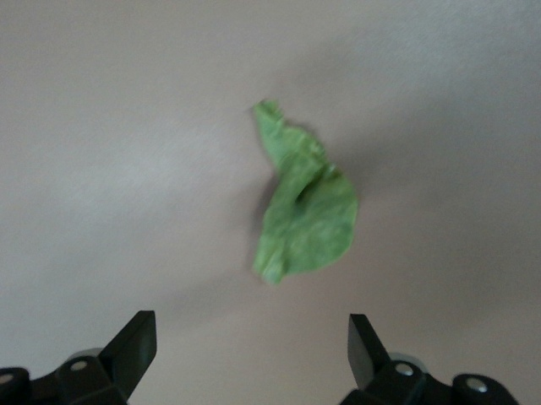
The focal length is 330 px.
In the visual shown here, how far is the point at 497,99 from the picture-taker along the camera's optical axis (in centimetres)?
25.2

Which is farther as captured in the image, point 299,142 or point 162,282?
point 162,282

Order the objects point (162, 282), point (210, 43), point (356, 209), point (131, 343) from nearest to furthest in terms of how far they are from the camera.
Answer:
1. point (131, 343)
2. point (210, 43)
3. point (356, 209)
4. point (162, 282)

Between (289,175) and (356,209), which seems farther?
(356,209)

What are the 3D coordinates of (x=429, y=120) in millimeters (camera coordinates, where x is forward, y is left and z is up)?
(256, -123, 68)

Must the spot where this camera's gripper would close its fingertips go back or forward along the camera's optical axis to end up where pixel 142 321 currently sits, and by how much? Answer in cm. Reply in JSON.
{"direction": "back", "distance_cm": 2.4}

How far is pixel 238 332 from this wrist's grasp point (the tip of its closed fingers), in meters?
0.152

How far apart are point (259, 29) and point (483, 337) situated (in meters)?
0.335

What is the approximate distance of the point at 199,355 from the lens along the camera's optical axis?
0.311m

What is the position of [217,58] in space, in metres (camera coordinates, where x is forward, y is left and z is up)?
(0.245, 0.042, 0.111)

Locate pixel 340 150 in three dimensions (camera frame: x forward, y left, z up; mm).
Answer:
(262, -54, 45)

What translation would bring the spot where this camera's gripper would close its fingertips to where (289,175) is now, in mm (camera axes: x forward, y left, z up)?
(80, -22, 85)

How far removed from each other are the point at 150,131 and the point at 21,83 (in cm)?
10.3

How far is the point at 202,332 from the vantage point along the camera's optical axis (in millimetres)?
304

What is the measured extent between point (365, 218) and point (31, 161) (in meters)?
0.279

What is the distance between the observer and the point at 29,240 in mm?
282

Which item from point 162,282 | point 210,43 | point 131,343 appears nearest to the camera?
point 131,343

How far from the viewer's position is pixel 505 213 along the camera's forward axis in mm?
275

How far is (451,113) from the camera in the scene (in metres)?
0.254

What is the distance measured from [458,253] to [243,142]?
209 millimetres

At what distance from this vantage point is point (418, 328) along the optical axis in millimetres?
303

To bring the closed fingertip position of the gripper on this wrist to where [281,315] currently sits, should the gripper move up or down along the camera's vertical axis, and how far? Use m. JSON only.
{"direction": "down", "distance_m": 0.039}

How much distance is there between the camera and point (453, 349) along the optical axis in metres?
0.309

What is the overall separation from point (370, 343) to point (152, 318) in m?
0.096

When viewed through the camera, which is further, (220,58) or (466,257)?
(466,257)

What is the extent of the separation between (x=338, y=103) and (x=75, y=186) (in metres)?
0.224

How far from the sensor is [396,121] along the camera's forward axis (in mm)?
256
